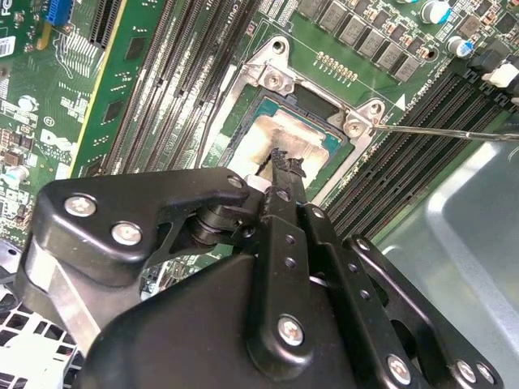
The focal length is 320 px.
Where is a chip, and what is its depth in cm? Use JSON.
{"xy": [114, 107], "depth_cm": 13.9}
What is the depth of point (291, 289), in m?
0.073
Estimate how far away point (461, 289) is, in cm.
14.9
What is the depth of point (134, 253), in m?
0.066
